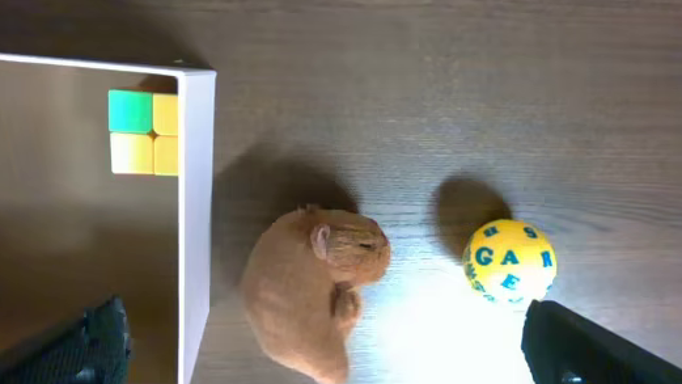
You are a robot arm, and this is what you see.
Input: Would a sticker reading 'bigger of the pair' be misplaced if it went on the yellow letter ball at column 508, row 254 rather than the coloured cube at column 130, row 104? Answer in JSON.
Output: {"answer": "no"}
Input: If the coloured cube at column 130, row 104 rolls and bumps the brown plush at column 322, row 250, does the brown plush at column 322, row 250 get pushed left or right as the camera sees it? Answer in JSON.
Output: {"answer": "right"}
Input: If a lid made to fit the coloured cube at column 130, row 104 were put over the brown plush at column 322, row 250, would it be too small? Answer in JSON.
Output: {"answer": "yes"}
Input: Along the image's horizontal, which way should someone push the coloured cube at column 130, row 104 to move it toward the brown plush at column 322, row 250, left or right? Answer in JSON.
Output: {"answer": "right"}
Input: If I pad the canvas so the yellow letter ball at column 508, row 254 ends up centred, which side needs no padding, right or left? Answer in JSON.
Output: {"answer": "left"}
